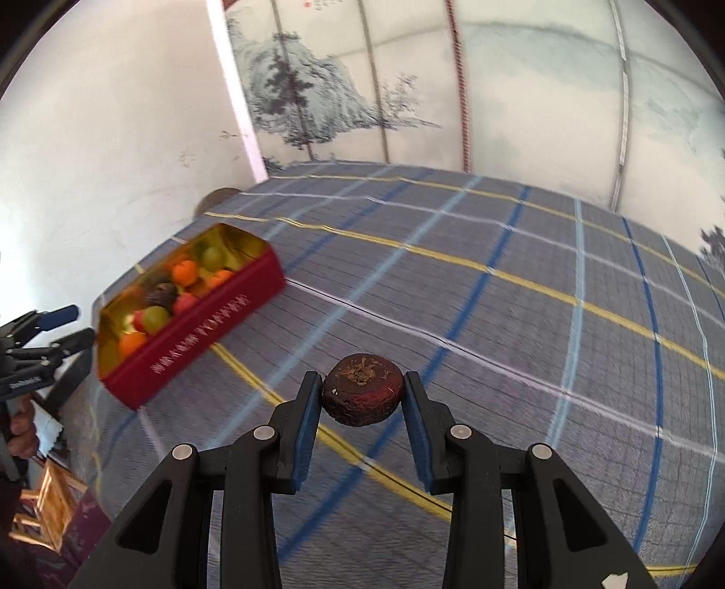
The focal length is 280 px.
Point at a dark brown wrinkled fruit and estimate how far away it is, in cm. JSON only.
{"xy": [363, 389], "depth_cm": 10.1}
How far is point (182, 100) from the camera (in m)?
1.079
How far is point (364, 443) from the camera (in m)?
0.163
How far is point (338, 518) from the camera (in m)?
0.128
